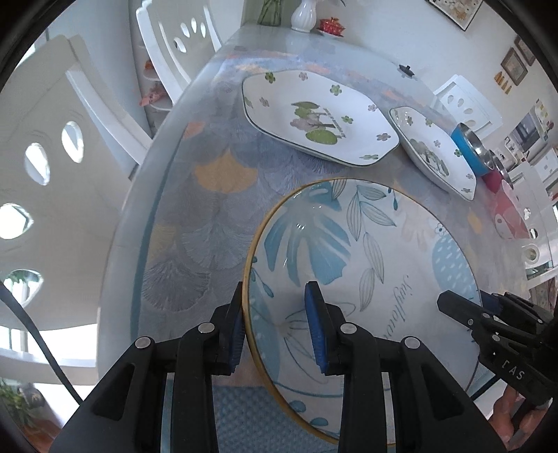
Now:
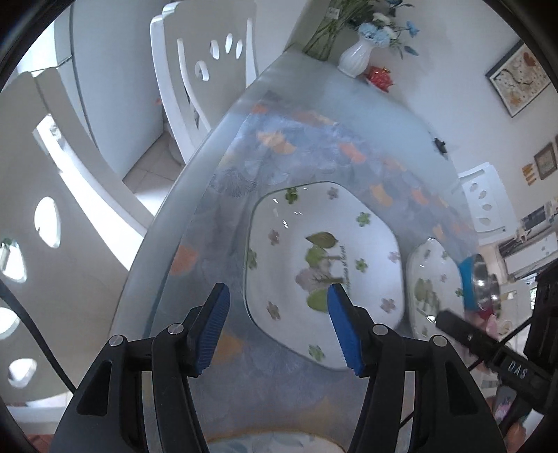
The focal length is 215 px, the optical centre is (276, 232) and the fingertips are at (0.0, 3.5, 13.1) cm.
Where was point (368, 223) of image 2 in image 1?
[341, 92]
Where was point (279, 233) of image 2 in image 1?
[268, 101]
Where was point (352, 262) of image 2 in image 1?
[338, 117]
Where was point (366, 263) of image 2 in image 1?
[351, 118]
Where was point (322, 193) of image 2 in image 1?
[295, 76]
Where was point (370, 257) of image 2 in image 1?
[353, 113]
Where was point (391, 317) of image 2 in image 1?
[387, 143]
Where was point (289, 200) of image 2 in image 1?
[269, 80]
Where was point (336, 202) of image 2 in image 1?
[308, 82]
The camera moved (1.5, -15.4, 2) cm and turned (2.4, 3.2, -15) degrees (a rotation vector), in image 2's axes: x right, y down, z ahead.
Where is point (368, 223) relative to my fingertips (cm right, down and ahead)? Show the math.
Same point in image 1: (341, 92)
Lens distortion: too large to triangulate
Estimated depth ≈ 24.8 cm
Right of the camera ≈ 11.3 cm
Down from the camera ≈ -1.1 cm
From the fingertips = (right, down, depth) - fingertips = (11.3, -1.1, 24.8) - (0.0, 3.5, 13.1) = (11.3, -4.6, 11.7) cm
If I closed now, would that point be between the fingertips? no
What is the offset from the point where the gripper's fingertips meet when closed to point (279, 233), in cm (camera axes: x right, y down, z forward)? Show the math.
Same point in image 1: (268, 101)
Lens distortion: too large to triangulate
Estimated depth ≈ 22.1 cm
Right of the camera = (x - centre x) · depth / focal length = (279 - 276) · 22.1 / 215 = 0.3 cm
Down from the camera = (y - centre y) · depth / focal length = (233 - 232) · 22.1 / 215 = 0.1 cm
From the fingertips = (right, down, depth) - fingertips = (0.3, 0.1, 22.1) - (0.0, 3.5, 13.1) = (0.3, -3.4, 9.0) cm
If I closed now, would that point be between the fingertips? no
